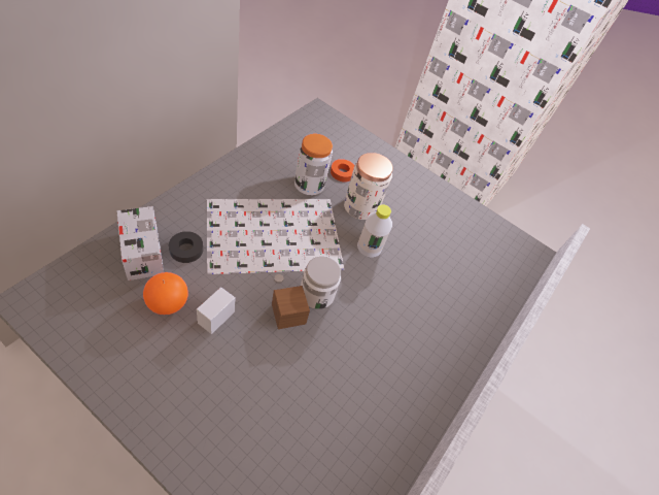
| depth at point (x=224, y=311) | 91.6 cm |
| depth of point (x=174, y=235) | 102.4 cm |
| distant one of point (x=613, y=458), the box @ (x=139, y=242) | Point (x=613, y=458) |
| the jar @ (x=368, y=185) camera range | 106.9 cm |
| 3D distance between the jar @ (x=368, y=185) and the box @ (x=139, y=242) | 49.3 cm |
